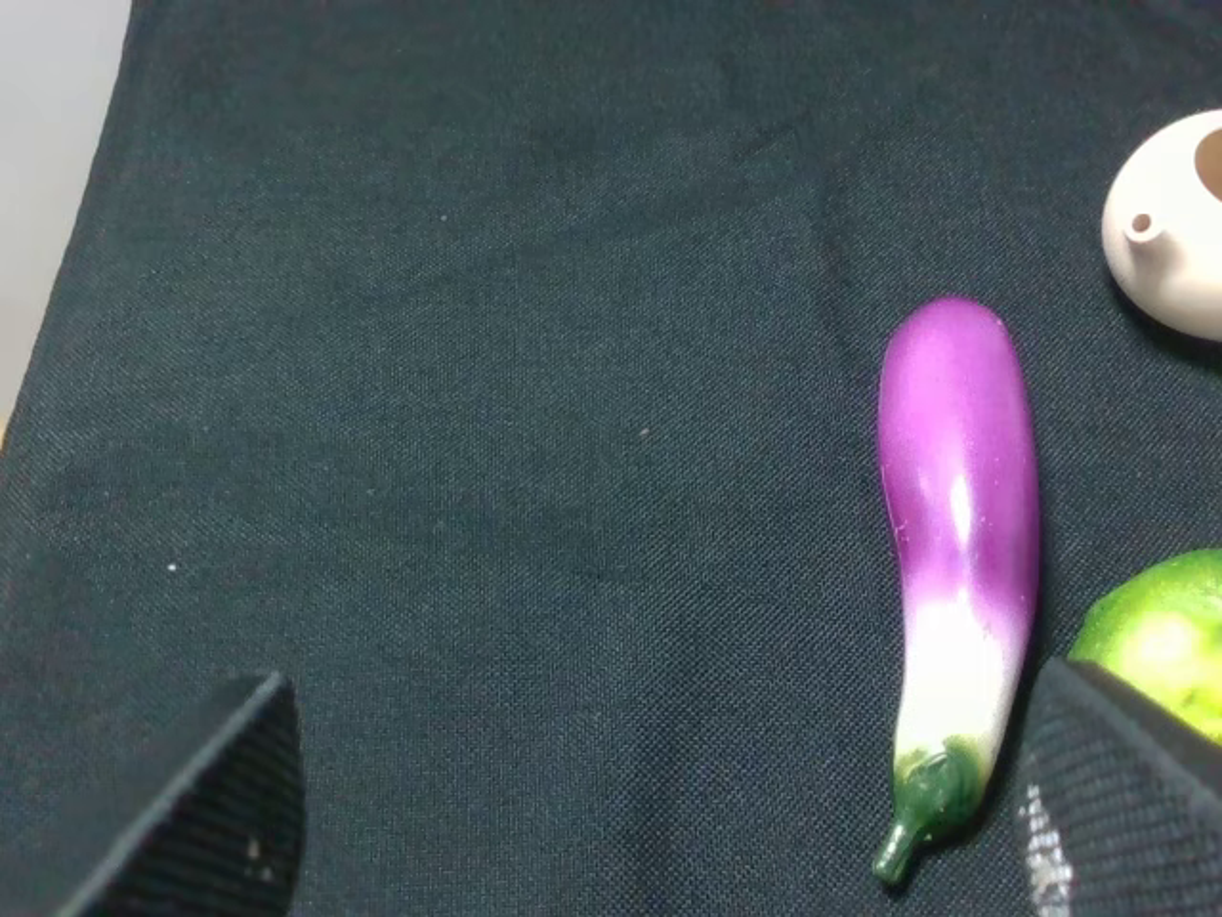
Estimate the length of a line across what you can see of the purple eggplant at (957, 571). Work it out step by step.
Actual size ~ 17.8 cm
Endpoints: (955, 830), (960, 301)
Size in pixels = sqrt((960 - 955)**2 + (830 - 301)**2) = 529 px
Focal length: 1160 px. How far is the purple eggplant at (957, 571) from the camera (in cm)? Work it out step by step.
Depth = focal length * actual size / size in pixels = 1160 * 17.8 / 529 = 39.0 cm
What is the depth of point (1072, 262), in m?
0.457
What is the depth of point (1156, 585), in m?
0.335
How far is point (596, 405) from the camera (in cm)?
42.8
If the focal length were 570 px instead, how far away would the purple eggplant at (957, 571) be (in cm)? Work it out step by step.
Depth = focal length * actual size / size in pixels = 570 * 17.8 / 529 = 19.2 cm
